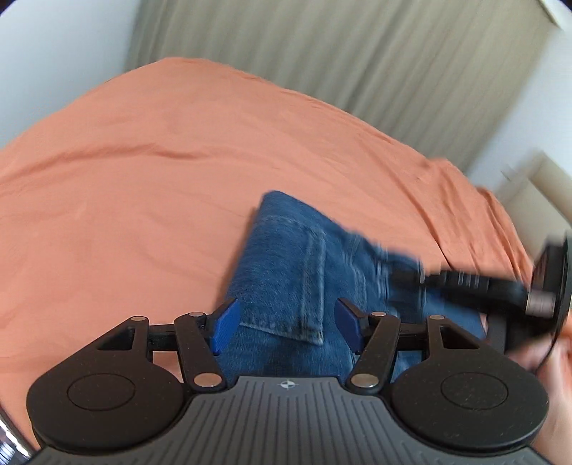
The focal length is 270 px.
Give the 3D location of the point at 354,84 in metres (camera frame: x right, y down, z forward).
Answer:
(0.406, -0.895, 1.282)

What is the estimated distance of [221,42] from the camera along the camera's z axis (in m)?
1.021

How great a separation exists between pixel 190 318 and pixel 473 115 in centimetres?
226.3

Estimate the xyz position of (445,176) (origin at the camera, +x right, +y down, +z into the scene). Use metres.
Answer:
(0.614, -0.254, 0.849)

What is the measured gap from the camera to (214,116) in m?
0.460

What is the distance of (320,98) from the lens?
1337 millimetres

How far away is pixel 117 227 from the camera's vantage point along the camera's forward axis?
0.750 ft

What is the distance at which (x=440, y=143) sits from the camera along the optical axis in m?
1.671

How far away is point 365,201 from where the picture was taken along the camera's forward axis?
483 millimetres

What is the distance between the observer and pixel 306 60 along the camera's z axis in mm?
1162

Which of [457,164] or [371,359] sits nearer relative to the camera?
[371,359]

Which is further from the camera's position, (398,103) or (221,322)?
(398,103)

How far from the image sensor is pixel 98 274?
190 mm

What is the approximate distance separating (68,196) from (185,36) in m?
1.248

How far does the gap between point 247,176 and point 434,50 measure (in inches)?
65.11

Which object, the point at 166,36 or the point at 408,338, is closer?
the point at 408,338

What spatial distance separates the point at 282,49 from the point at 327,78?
0.295 meters

